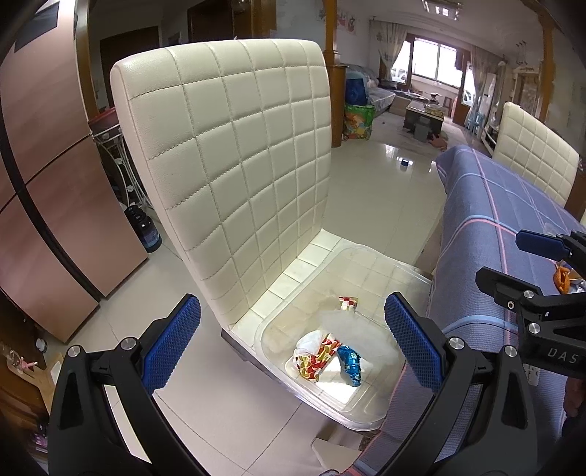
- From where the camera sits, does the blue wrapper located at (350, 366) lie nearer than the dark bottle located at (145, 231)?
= yes
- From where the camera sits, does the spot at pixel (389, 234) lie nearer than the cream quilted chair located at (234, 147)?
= no
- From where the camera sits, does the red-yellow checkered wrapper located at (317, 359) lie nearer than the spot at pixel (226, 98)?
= no
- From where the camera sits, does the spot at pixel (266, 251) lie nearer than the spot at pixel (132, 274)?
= yes
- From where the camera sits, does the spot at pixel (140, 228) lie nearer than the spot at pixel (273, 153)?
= no
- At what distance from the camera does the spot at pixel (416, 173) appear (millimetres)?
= 1857
